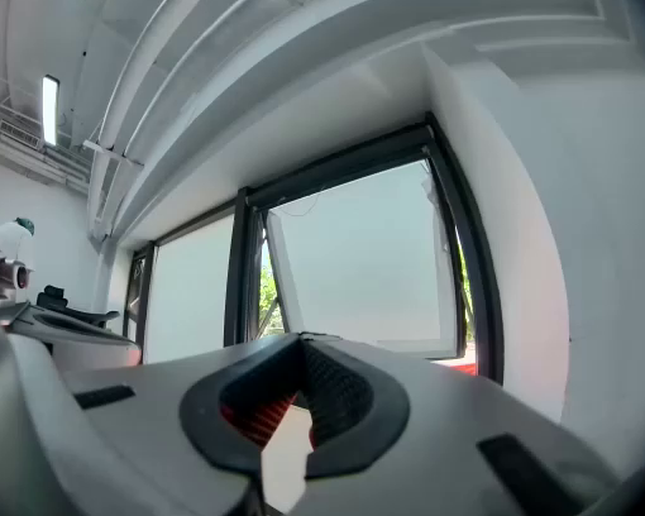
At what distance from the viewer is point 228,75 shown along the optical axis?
0.473 metres

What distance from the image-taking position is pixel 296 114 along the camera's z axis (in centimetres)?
52.3

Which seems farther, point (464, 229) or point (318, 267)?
point (318, 267)

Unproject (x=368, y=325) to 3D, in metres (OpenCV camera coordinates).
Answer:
(0.201, 0.293, 0.815)

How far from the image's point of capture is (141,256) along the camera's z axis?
1821mm

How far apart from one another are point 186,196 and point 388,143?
109.6 centimetres

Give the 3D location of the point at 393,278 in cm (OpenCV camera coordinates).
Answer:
(28.4, 8.6, 75.4)

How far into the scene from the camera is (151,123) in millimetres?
573

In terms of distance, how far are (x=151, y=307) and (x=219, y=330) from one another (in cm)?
134.2

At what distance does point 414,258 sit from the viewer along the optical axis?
2.337 ft

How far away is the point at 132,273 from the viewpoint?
1.947 meters

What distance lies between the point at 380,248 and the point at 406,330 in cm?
35.5

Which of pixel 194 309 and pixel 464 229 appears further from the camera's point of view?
pixel 194 309

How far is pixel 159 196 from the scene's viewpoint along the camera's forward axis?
0.917 meters

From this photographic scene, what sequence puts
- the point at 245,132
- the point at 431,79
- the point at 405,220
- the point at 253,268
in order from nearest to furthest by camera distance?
the point at 431,79 → the point at 245,132 → the point at 405,220 → the point at 253,268

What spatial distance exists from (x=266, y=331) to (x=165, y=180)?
1.100 metres

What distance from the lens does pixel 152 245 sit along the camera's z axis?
1650 millimetres
